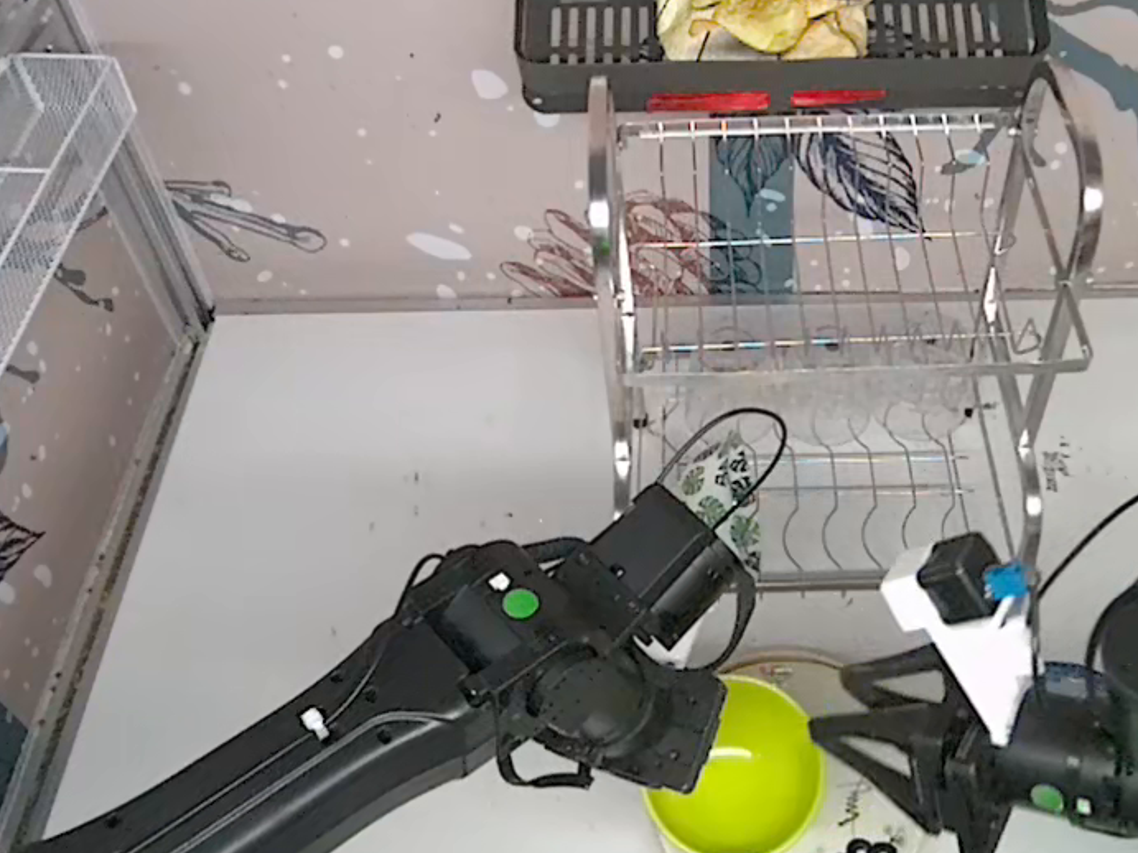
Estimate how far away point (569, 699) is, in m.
0.524
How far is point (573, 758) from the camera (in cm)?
67.7
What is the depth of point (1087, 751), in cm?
53.6
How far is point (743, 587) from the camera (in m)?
0.605
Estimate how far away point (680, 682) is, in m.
0.673
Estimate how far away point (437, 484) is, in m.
1.093
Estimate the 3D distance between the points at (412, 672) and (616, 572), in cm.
11.9
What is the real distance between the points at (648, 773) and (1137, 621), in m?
0.287
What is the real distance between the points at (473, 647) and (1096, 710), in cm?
28.5
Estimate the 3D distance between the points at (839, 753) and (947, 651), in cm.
10.1
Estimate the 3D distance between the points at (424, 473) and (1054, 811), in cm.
71.0
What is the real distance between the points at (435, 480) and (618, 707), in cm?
54.5
